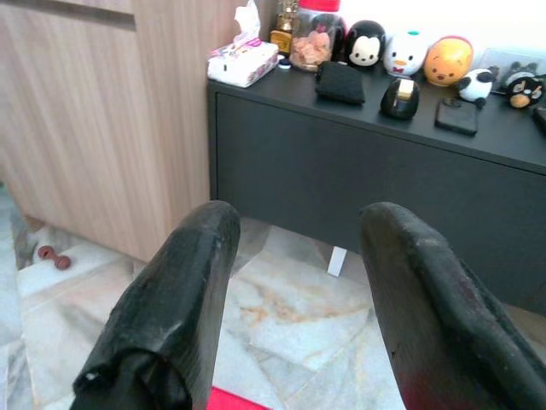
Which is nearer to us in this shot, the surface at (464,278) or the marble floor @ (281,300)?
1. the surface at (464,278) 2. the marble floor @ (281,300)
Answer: 1
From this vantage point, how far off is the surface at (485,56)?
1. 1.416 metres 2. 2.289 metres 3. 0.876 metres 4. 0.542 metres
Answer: 3
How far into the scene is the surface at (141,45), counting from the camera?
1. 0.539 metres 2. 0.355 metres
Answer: 1
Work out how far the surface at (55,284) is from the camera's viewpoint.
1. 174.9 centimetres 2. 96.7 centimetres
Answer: 2
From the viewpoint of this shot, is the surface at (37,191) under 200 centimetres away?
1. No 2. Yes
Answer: 2
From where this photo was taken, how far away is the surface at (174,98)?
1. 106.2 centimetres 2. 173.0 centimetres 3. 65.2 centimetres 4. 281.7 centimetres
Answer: 3
